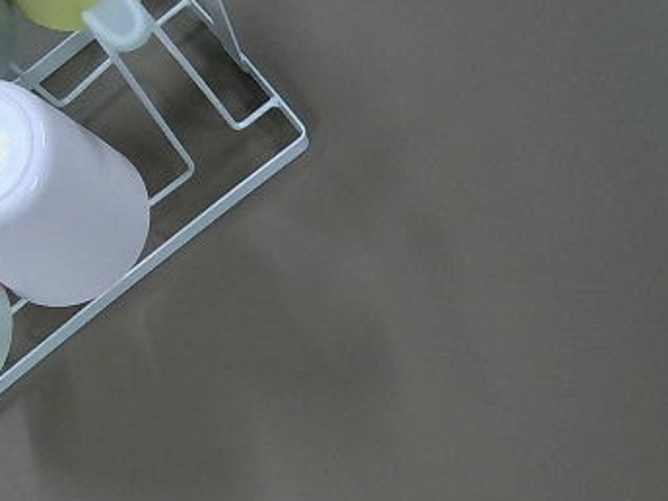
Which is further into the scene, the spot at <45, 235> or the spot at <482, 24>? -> the spot at <482, 24>
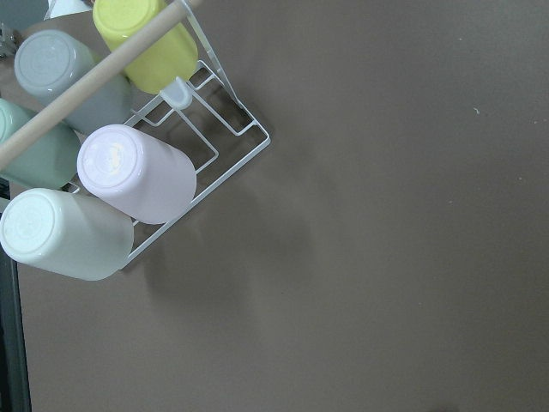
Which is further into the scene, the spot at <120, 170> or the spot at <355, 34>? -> the spot at <355, 34>
